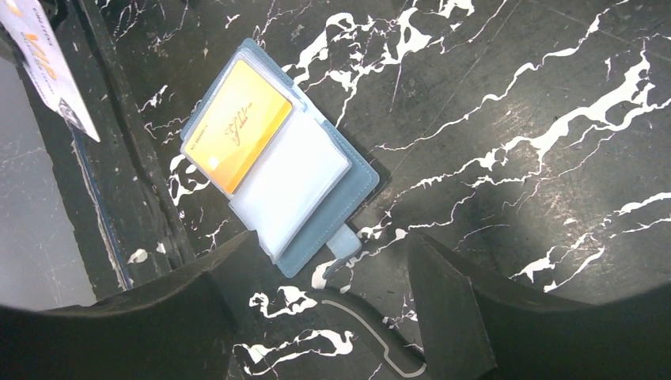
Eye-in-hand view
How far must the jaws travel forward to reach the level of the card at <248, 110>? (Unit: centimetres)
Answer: 12.3 cm
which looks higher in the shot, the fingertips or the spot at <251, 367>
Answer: the fingertips
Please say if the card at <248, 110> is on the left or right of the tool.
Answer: left
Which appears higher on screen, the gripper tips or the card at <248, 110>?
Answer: the card at <248, 110>
